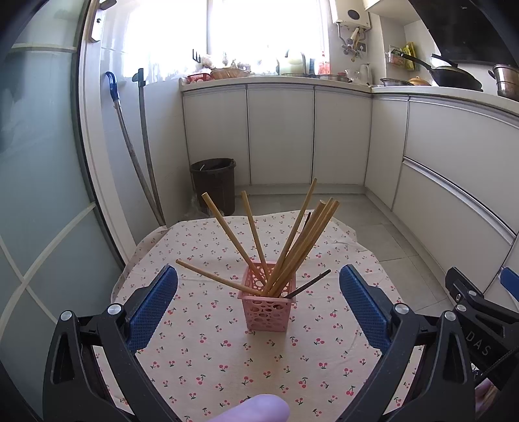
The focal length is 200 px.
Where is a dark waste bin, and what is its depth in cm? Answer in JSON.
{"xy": [213, 176], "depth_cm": 98.1}
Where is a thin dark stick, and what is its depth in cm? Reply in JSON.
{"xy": [287, 296], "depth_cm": 24.4}
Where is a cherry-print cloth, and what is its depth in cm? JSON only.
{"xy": [206, 364], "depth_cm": 23.5}
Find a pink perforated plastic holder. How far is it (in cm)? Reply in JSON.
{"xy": [265, 314], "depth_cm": 26.4}
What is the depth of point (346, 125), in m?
1.092
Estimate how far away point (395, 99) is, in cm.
75.3
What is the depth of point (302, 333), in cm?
28.4
